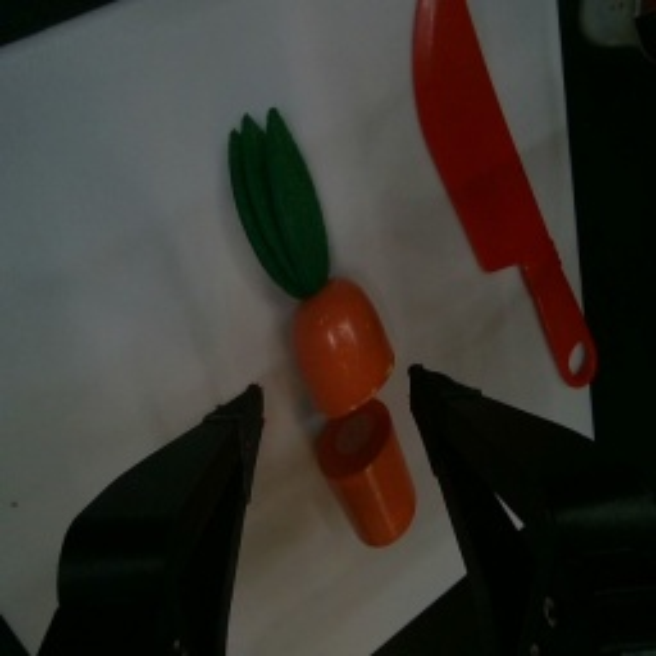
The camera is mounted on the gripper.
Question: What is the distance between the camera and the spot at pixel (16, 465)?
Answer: Roughly 15.0 cm

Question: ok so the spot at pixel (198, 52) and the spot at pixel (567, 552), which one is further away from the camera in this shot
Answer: The spot at pixel (198, 52)

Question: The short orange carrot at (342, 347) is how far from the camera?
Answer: Roughly 14.5 cm

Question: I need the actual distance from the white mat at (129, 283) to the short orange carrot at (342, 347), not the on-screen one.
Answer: Roughly 8.1 cm

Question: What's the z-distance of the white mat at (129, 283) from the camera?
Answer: Roughly 14.8 cm

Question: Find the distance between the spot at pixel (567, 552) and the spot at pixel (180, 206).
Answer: Roughly 13.9 cm

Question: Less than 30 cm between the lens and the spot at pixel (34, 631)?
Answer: Yes

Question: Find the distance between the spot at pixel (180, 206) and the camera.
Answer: Roughly 14.7 cm

